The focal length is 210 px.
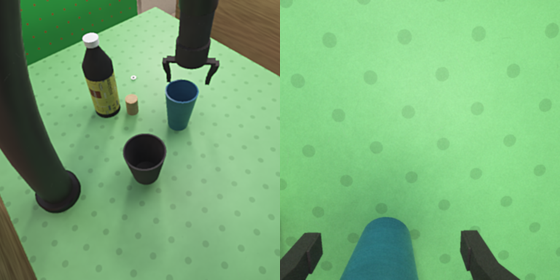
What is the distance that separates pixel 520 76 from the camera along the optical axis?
0.599 feet

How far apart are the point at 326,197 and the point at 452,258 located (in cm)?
14.3

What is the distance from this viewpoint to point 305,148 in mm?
182

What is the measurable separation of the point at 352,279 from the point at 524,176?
0.170m

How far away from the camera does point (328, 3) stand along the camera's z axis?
16.0 cm

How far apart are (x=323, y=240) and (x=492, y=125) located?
0.652ft

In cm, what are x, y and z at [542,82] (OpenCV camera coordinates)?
(10.7, -5.0, 18.5)

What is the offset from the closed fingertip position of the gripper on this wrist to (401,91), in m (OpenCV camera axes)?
(0.000, -0.100, 0.062)

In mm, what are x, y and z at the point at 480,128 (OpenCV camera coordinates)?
(55, -10, 190)

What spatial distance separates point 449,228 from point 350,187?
0.350 feet

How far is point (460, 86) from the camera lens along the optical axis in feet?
0.593

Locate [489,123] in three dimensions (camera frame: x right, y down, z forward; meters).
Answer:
(0.063, -0.015, 0.189)

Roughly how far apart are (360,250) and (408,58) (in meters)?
0.159

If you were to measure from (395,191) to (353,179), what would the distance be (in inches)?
1.63

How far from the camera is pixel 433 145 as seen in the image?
190 millimetres

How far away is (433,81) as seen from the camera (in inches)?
7.01

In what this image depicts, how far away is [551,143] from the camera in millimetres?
197

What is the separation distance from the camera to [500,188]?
0.668 ft

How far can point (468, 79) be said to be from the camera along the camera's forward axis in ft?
0.590
